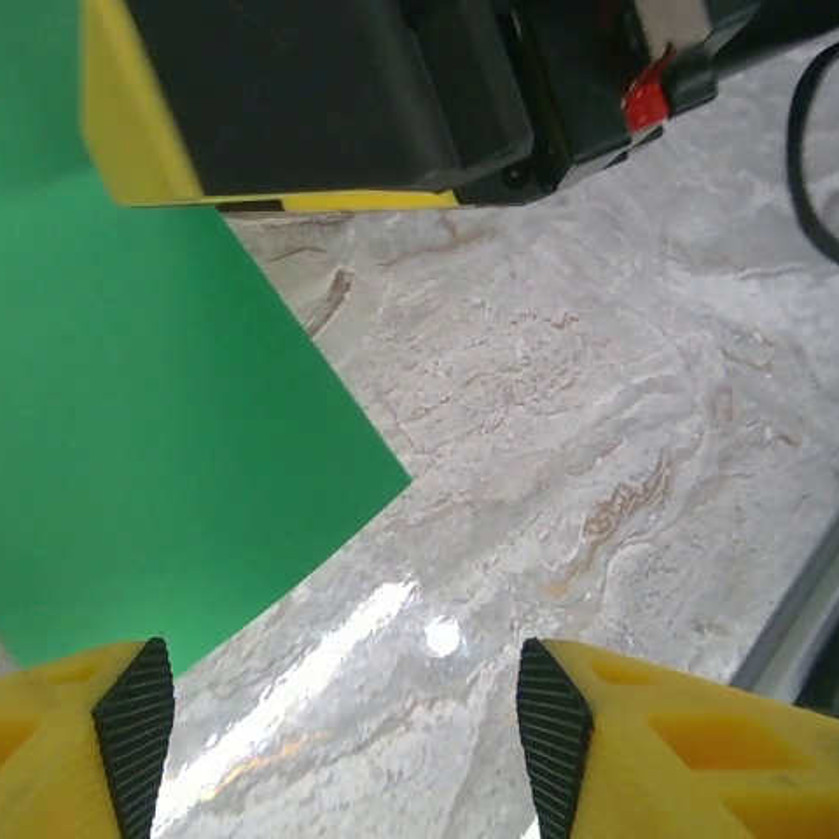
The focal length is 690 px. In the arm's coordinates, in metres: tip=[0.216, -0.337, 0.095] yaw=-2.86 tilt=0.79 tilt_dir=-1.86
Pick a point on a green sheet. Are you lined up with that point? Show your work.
Green sheet: at (79, 383)
Going straight down, the gripper lands at: (185, 625)
Error right in the picture ≈ -0.028 m
Error up in the picture ≈ 0.055 m
Picture right, in the arm's axes = (cos(yaw), sin(yaw)) = (cos(-2.86), sin(-2.86)) = (-0.961, -0.278)
Picture up, in the arm's axes = (-sin(yaw), cos(yaw)) = (0.278, -0.961)
Move = error right × picture right + error up × picture up = -0.028 × (-0.961, -0.278) + 0.055 × (0.278, -0.961) = (0.042, -0.045) m
New position = tip + move = (0.216, -0.337) + (0.042, -0.045) = (0.258, -0.382) m
Distance to move = √(0.042² + (-0.045)²) = 0.062 m
Lined up (within 0.02 m)? 0.062 ≥ 0.02, so no
